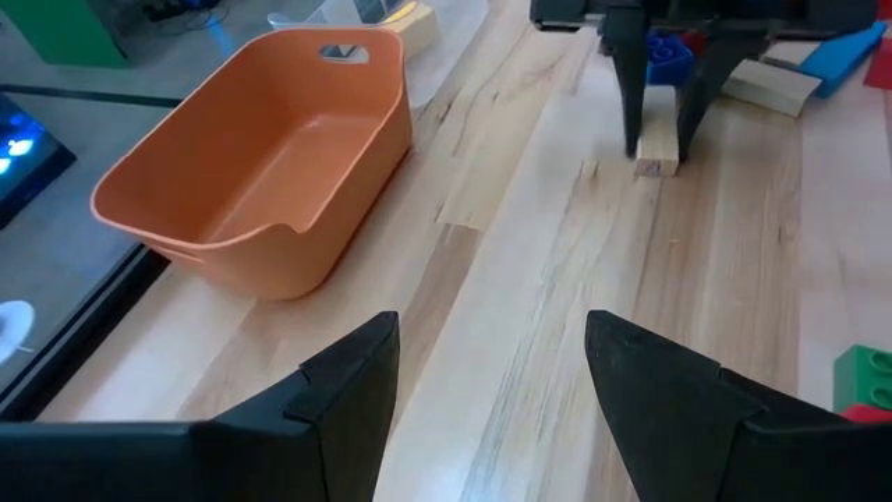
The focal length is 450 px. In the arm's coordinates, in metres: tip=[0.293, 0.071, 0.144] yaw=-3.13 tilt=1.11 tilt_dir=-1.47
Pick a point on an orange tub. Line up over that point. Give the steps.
Orange tub: pixel (245, 186)
Spot straight below the gripper: (530, 492)
Gap right in the image ≈ -0.199 m
Gap up in the image ≈ 0.231 m
Image right, in the arm's axes = (cos(yaw), sin(yaw)) = (cos(-3.13), sin(-3.13)) = (-1.000, -0.012)
Image up, in the arm's axes = (-sin(yaw), cos(yaw)) = (0.012, -1.000)
Move = gap right × image right + gap up × image up = -0.199 × (-1.000, -0.012) + 0.231 × (0.012, -1.000) = (0.202, -0.229) m
Goal = tip + move = (0.293, 0.071) + (0.202, -0.229) = (0.495, -0.158) m
Distance to move = √(0.202² + (-0.229)²) = 0.305 m
Lined up before the move (within 0.02 m)? 0.305 ≥ 0.02, so no
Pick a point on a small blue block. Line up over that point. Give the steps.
Small blue block: pixel (831, 63)
Spot straight below the gripper: (530, 492)
Gap right in the image ≈ 0.238 m
Gap up in the image ≈ 0.242 m
Image right, in the arm's axes = (cos(yaw), sin(yaw)) = (cos(-3.13), sin(-3.13)) = (-1.000, -0.012)
Image up, in the arm's axes = (-sin(yaw), cos(yaw)) = (0.012, -1.000)
Move = gap right × image right + gap up × image up = 0.238 × (-1.000, -0.012) + 0.242 × (0.012, -1.000) = (-0.235, -0.245) m
Goal = tip + move = (0.293, 0.071) + (-0.235, -0.245) = (0.058, -0.174) m
Distance to move = √((-0.235)² + (-0.245)²) = 0.339 m
Lined up before the move (within 0.02 m)? 0.339 ≥ 0.02, so no
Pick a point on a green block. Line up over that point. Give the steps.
Green block: pixel (862, 367)
Spot straight below the gripper: (530, 492)
Gap right in the image ≈ 0.146 m
Gap up in the image ≈ 0.033 m
Image right, in the arm's axes = (cos(yaw), sin(yaw)) = (cos(-3.13), sin(-3.13)) = (-1.000, -0.012)
Image up, in the arm's axes = (-sin(yaw), cos(yaw)) = (0.012, -1.000)
Move = gap right × image right + gap up × image up = 0.146 × (-1.000, -0.012) + 0.033 × (0.012, -1.000) = (-0.146, -0.035) m
Goal = tip + move = (0.293, 0.071) + (-0.146, -0.035) = (0.147, 0.036) m
Distance to move = √((-0.146)² + (-0.035)²) = 0.150 m
Lined up before the move (within 0.02 m)? 0.150 ≥ 0.02, so no
